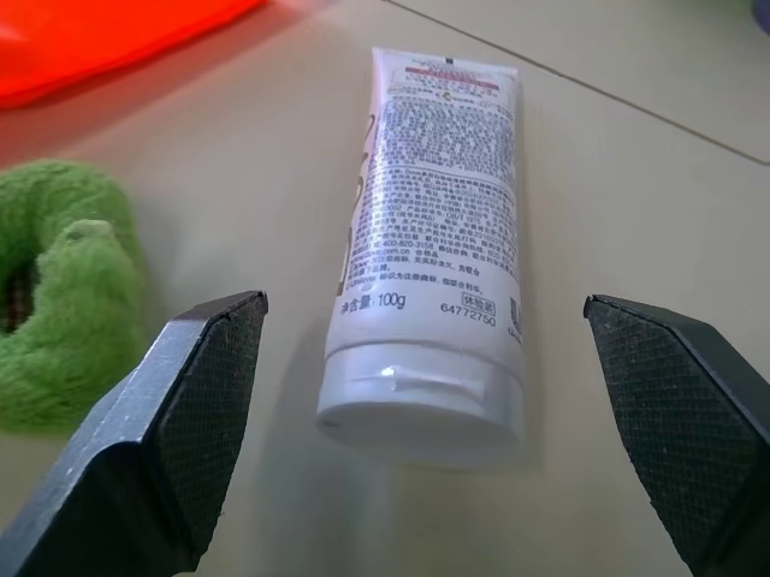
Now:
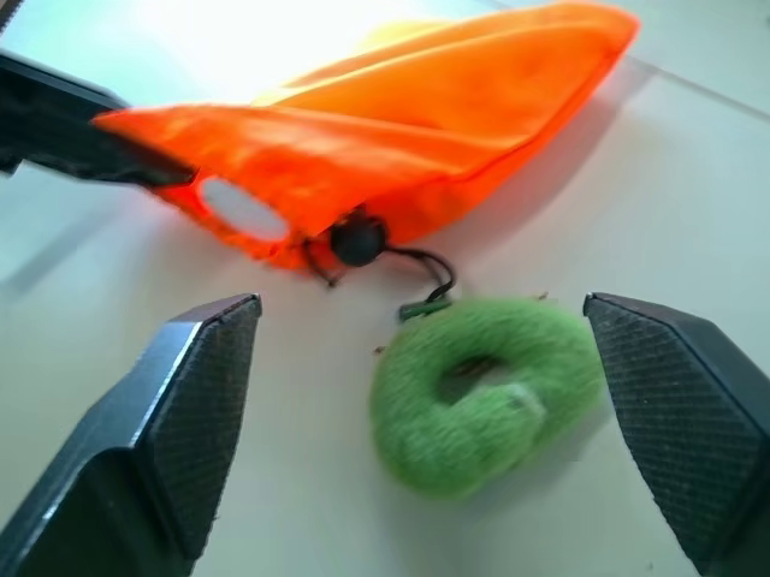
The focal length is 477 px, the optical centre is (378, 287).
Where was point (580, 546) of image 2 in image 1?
hidden
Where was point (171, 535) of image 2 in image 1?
on the gripper
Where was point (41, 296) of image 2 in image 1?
out of view
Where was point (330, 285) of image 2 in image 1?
out of view
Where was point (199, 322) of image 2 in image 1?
on the gripper
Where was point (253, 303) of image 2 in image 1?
on the gripper
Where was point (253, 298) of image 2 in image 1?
on the gripper
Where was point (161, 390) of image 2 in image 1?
on the gripper
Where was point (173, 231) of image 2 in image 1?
out of view
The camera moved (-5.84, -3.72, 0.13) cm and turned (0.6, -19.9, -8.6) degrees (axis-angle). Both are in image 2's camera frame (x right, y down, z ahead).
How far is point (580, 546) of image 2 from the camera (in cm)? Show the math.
Same point in image 1: hidden, so can't triangulate
Depth by eye ≈ 12.1 cm
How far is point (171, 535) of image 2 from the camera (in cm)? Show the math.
Same point in image 1: it moves with the camera, so can't triangulate
Depth by eye ≈ 6.5 cm
